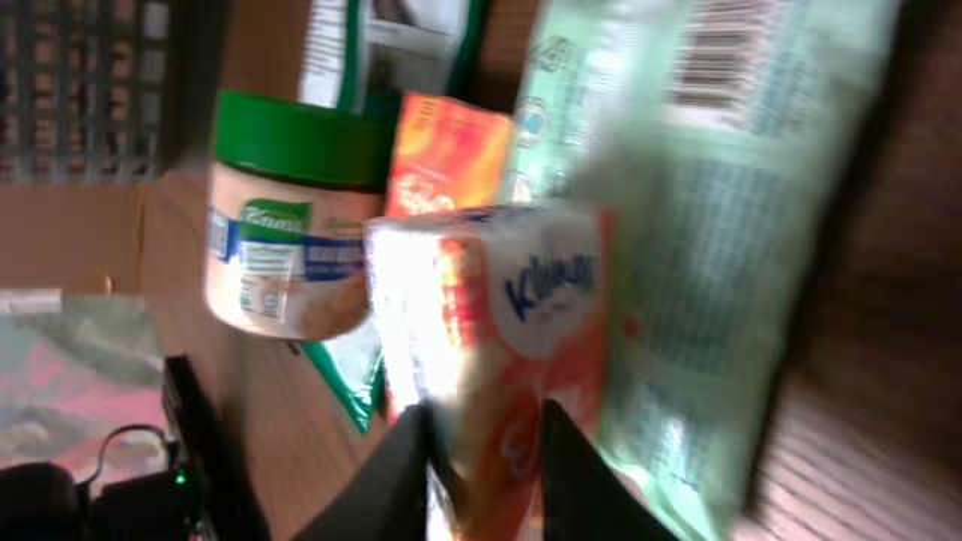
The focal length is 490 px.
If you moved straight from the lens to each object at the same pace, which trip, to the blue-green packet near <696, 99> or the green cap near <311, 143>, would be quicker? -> The blue-green packet
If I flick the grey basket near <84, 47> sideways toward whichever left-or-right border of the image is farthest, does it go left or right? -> Right
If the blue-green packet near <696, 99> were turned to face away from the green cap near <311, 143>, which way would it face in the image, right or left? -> Right
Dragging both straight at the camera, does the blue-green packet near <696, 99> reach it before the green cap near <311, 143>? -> Yes
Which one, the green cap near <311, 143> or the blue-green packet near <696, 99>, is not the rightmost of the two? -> The green cap
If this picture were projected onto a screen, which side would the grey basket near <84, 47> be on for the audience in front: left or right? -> Left
